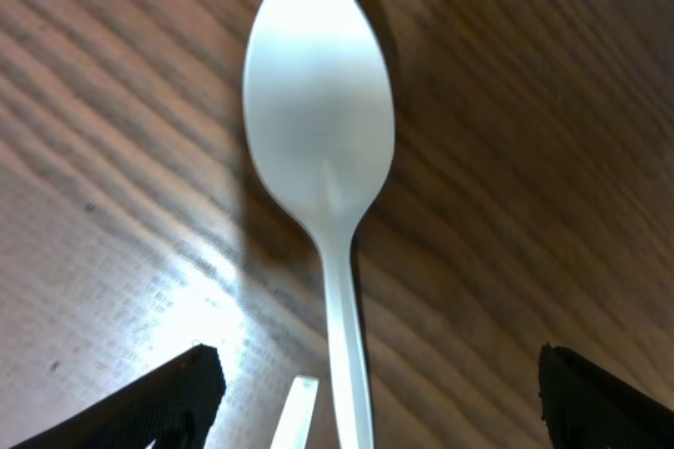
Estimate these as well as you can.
Q: Relative to the gripper, where exactly is the white plastic spoon at <316, 82>: left/right, above/below, ahead/behind in centimeters? A rough figure will do.
A: left 2, up 6 and forward 4
